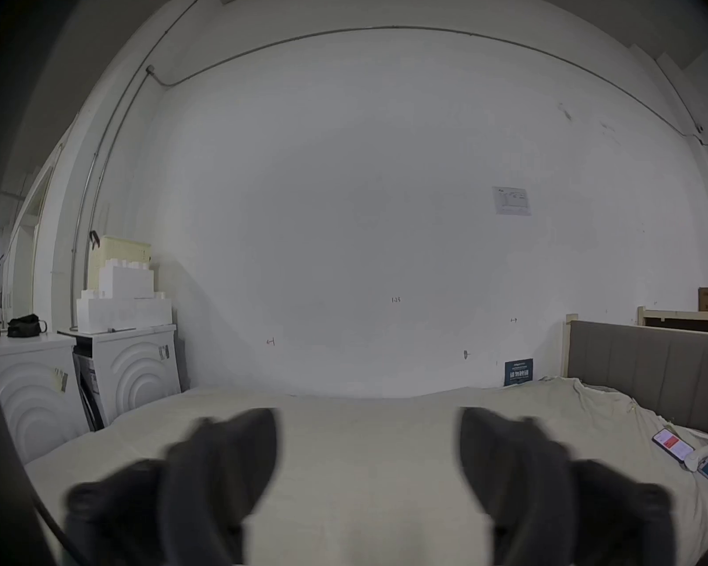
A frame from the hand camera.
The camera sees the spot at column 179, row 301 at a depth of fifty-two inches.
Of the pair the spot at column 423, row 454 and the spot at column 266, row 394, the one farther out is the spot at column 266, row 394.
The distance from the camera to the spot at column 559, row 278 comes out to forty-two inches.
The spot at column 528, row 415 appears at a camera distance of twenty-six inches.
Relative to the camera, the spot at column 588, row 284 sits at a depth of forty-one inches.
